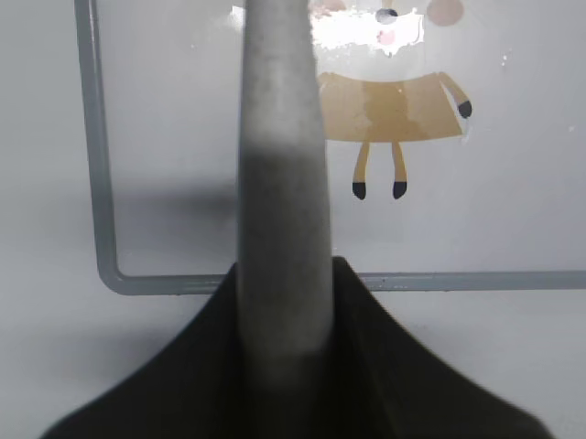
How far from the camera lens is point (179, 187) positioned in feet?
0.606

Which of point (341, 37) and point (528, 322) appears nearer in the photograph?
point (341, 37)

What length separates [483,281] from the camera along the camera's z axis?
191 mm

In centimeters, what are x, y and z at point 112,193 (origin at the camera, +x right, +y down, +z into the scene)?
(-7.5, -0.4, 18.6)

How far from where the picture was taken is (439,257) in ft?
0.620

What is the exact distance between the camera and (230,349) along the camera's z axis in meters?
0.078

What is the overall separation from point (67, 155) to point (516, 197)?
0.604 feet

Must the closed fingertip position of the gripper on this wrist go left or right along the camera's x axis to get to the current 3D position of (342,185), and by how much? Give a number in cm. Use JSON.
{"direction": "right", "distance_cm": 2.1}

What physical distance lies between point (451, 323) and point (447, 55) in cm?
11.3

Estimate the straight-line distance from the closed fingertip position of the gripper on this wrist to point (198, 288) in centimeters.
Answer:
8.3

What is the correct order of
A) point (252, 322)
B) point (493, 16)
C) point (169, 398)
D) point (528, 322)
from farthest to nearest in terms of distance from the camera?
point (528, 322) > point (493, 16) > point (252, 322) > point (169, 398)

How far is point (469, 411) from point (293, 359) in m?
0.032

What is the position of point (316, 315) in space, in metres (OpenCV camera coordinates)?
(0.004, 0.021, 0.084)

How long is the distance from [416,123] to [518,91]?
0.041m

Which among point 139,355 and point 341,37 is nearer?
point 341,37

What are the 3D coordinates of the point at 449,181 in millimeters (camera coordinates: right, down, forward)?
(62, -9, 183)

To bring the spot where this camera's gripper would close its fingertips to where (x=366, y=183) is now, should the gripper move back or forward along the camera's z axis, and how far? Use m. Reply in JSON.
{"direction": "forward", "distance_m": 0.062}

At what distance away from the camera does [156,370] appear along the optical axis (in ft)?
0.234

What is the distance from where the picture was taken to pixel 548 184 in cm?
18.2

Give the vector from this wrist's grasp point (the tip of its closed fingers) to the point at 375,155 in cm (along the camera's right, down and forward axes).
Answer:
(3.4, -4.4, 6.0)

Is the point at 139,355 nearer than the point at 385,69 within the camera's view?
No

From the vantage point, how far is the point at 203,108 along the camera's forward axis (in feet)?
0.585

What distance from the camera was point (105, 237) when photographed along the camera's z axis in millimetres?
190

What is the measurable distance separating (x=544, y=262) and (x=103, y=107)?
0.626 ft

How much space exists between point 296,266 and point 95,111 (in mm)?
136

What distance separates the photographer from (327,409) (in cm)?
8.3

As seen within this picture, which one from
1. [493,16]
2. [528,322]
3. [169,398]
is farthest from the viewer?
[528,322]
